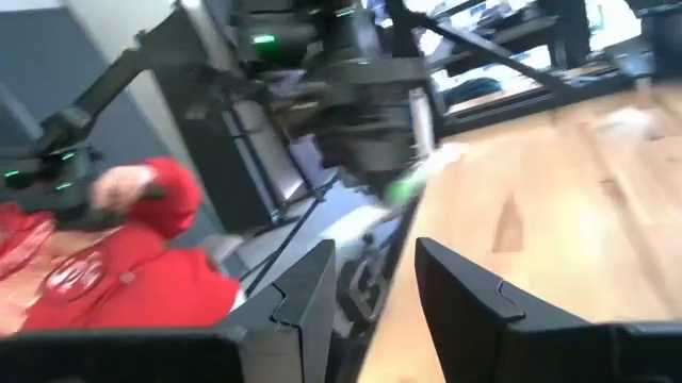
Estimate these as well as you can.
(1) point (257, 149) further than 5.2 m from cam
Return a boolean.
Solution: False
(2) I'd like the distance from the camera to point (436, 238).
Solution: Approximately 40.7 cm.
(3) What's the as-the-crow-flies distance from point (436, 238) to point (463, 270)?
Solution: Somewhere around 33.9 cm.
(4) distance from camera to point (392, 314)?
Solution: That's 33.3 cm.
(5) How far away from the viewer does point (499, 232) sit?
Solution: About 36.9 cm.
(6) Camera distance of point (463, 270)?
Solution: It's roughly 8.0 cm from the lens.
